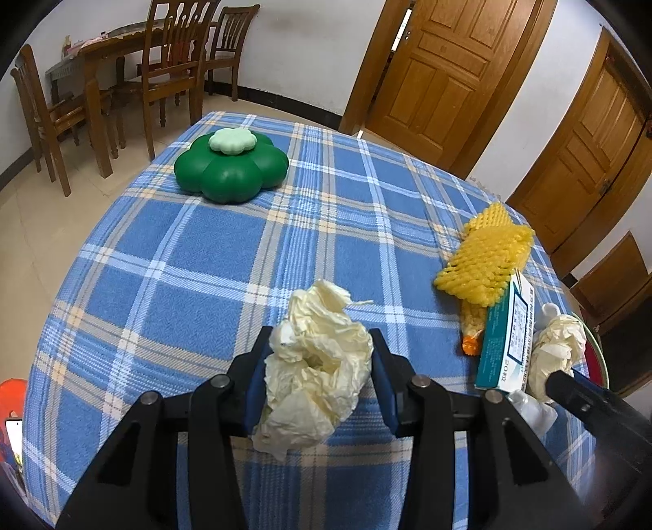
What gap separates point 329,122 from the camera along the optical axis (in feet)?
5.45

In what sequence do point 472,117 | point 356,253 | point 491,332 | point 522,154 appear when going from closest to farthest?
1. point 491,332
2. point 356,253
3. point 522,154
4. point 472,117

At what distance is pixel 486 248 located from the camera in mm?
153

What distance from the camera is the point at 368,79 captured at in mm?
1341

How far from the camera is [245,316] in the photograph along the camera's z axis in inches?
5.10

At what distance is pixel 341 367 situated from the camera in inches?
3.21

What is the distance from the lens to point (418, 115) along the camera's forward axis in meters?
1.56

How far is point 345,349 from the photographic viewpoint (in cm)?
8.9

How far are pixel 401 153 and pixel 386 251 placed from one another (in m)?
0.21

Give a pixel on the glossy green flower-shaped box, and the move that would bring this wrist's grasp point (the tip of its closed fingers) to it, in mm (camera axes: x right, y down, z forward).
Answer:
[230,171], offset (-66, -105, 30)

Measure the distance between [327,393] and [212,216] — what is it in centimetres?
14.2

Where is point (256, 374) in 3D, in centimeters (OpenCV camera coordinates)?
(-2.3, 3.7, 8.1)

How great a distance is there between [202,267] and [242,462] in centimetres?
11.1

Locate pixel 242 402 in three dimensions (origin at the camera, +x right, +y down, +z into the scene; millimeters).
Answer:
(-24, 40, 65)

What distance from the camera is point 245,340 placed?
0.12 meters

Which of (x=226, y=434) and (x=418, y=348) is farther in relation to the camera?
(x=418, y=348)

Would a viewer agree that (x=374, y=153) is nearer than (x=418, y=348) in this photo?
No

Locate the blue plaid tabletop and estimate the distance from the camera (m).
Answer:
[171, 260], 0.135 m

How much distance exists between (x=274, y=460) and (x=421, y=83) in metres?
2.09
